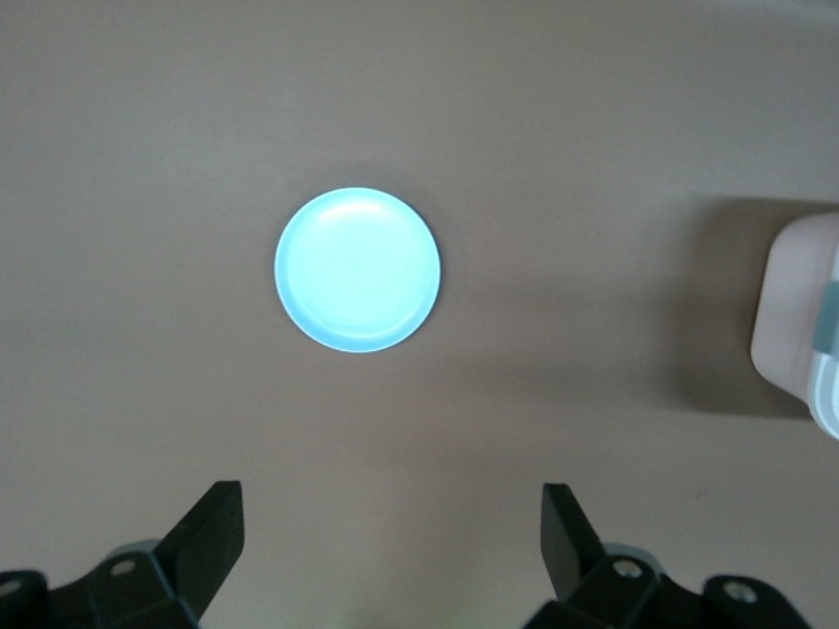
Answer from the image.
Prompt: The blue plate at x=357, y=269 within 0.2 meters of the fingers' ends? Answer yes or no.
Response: No

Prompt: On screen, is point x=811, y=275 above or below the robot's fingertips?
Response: Above

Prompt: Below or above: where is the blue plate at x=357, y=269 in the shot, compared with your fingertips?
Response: Above

